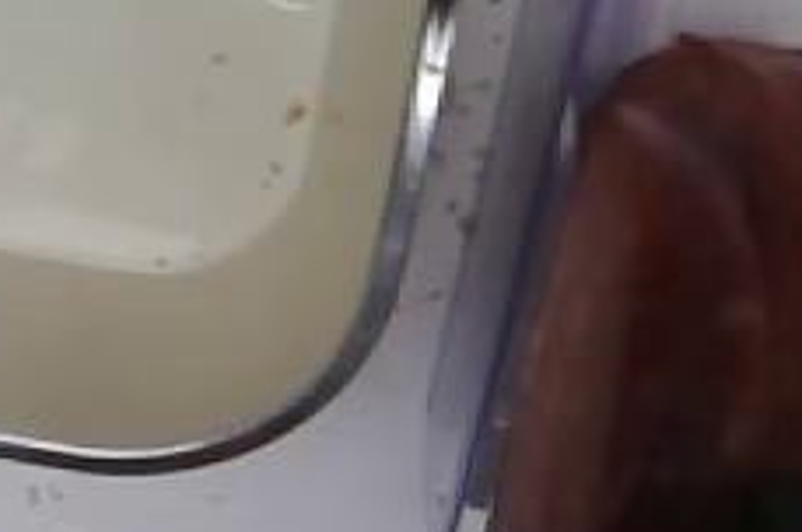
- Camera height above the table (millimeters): 170
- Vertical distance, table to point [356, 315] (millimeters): 24
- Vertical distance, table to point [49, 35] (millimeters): 0
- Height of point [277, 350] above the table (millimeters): 17
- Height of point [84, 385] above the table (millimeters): 18
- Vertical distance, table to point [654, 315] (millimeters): 67
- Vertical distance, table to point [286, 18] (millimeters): 0
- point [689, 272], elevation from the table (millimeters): 65
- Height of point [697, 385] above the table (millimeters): 69
